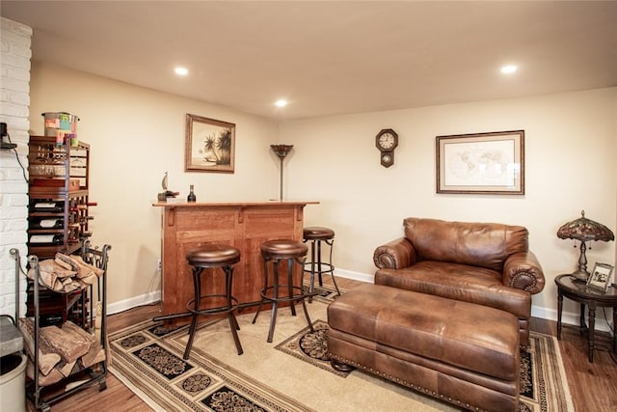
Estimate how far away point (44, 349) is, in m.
1.916
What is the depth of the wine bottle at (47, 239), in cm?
229.3
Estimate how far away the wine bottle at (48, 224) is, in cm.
231.7
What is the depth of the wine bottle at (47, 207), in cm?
232.8
